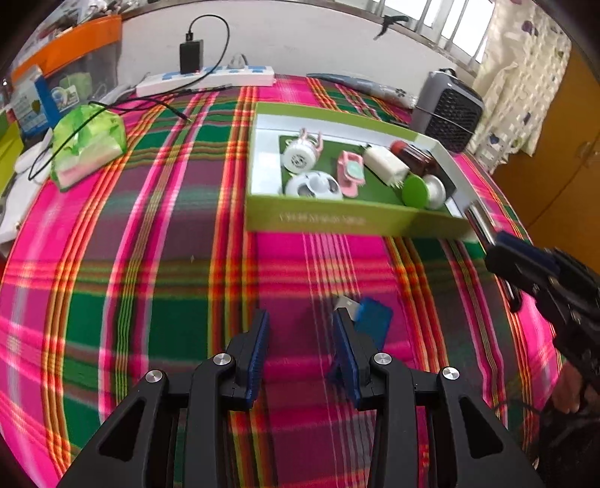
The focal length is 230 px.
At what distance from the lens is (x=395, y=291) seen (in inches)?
6.02

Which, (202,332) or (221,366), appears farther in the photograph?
(202,332)

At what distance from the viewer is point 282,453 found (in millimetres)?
88

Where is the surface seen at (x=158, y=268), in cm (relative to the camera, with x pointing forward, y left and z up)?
(12.9, 9.1, -0.9)

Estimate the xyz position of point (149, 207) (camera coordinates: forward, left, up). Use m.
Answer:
(0.152, 0.119, 0.038)

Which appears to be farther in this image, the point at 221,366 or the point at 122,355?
the point at 122,355

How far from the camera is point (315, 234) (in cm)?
16.6

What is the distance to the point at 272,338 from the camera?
123 mm

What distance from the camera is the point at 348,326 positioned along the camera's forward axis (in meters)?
0.098

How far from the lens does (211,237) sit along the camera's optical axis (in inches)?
5.86

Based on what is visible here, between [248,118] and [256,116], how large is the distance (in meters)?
0.056

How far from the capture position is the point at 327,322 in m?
0.133

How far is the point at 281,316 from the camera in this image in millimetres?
130

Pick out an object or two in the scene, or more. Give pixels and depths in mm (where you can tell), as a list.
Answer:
- power strip (206, 76): 281 mm
- green tissue pack (87, 146)
- blue USB drive (371, 322): 123 mm

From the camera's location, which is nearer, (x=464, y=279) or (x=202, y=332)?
(x=202, y=332)

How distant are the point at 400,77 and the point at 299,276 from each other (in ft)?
2.393

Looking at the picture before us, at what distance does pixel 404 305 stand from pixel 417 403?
0.094 meters

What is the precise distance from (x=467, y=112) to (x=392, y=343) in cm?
34.4
